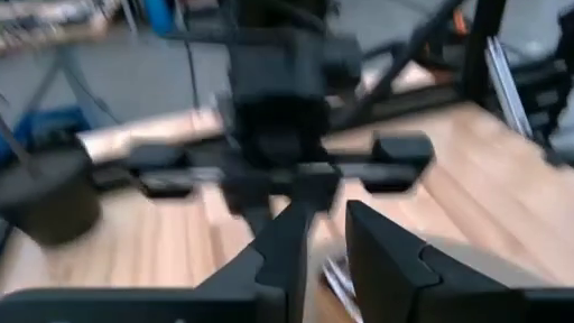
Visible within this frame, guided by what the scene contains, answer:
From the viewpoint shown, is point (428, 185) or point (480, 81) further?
point (480, 81)

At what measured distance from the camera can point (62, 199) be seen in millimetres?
411

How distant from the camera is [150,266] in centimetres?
41.2

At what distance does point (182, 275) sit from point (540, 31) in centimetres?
354.7

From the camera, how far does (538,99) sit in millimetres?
645

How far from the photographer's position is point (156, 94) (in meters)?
2.456

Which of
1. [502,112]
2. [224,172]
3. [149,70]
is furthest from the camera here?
[149,70]

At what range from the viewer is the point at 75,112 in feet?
7.857

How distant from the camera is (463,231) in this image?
1.329 feet

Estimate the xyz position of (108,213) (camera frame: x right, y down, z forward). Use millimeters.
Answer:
(-239, 70, 488)

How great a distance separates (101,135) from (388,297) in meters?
0.662

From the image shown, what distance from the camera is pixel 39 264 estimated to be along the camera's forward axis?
43.0 centimetres

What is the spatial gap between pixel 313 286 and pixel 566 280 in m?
0.247

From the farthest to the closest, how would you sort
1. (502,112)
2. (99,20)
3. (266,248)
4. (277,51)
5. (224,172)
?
(99,20) → (502,112) → (224,172) → (277,51) → (266,248)

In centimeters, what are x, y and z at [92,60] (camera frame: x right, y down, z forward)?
(-166.8, -87.1, 311.3)

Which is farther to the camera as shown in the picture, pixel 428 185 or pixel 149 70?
pixel 149 70

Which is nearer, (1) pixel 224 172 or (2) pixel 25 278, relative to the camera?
(1) pixel 224 172

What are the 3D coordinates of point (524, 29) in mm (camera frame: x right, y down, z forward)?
(1988, -1104, 2952)

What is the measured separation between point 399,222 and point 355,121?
205mm

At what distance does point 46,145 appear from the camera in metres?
0.466

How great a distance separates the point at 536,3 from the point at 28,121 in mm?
4418

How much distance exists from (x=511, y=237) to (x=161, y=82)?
8.486ft

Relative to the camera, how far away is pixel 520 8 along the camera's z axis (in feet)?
11.053
